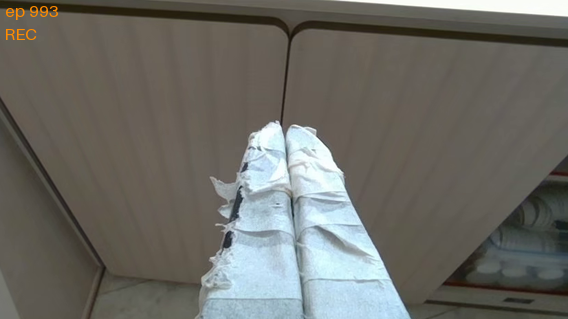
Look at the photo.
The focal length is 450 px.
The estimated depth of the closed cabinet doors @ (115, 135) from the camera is 703 mm.
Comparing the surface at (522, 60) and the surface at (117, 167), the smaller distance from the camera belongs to the surface at (522, 60).
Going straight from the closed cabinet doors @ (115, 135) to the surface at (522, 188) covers 659 mm.
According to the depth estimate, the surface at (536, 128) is 636 mm from the camera.
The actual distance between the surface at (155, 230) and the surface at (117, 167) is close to 243 mm.
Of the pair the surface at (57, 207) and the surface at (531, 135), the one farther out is the surface at (57, 207).
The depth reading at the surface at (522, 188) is 753 mm.
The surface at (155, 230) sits 979 mm from the camera.
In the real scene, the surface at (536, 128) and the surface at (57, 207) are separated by 917 mm, point to point.
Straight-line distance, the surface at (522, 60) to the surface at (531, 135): 149 mm.
